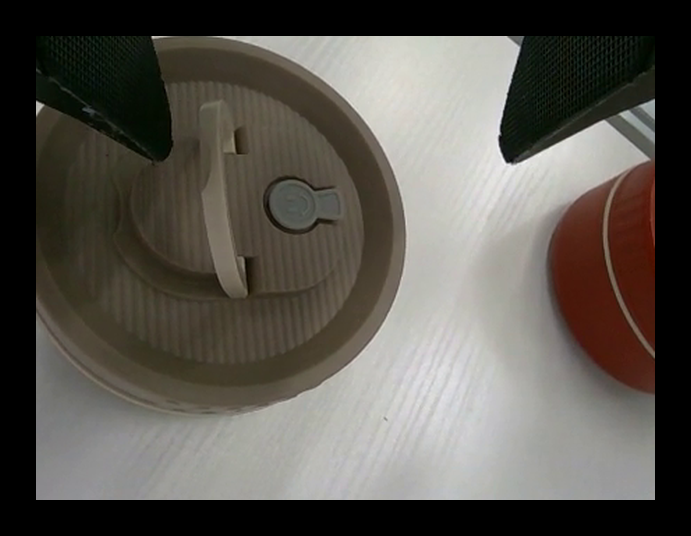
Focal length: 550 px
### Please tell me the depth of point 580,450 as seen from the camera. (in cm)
26.7

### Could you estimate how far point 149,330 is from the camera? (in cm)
14.3

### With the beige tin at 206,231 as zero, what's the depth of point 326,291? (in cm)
2.8

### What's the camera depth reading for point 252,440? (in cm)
20.5

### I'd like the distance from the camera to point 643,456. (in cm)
28.2

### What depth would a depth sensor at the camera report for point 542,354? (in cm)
27.3

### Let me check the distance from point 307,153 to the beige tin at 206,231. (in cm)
5.0

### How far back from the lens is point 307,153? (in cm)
17.5

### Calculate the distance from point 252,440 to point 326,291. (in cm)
7.3

